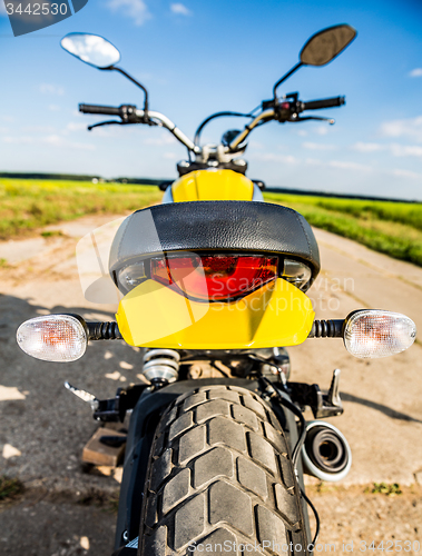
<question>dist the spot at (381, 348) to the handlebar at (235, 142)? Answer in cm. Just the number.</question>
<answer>77.6</answer>
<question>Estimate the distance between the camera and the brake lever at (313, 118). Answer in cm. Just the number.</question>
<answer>109.4</answer>
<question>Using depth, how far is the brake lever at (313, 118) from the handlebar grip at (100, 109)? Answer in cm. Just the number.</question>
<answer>61.0</answer>
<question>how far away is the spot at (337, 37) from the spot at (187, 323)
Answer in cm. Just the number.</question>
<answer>71.2</answer>
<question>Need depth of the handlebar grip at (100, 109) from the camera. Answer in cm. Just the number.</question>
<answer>102.4</answer>
